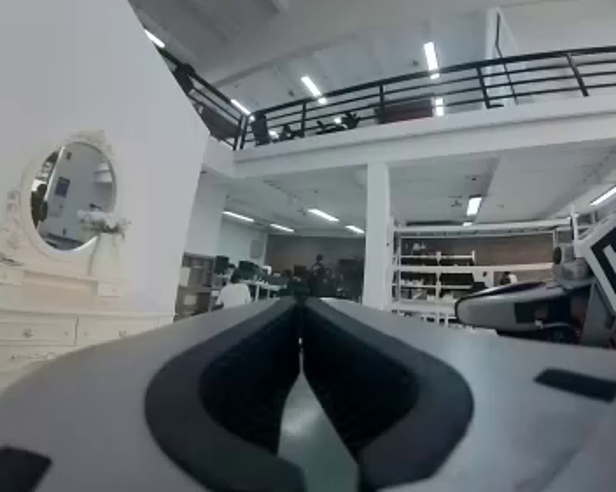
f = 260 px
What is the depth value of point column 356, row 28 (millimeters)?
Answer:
3367mm
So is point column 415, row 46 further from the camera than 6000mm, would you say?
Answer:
No
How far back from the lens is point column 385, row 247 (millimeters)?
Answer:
2836mm
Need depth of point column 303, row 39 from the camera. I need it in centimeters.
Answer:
379.8cm
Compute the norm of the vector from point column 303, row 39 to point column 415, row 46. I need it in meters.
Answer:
2.292m
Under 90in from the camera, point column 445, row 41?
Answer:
No
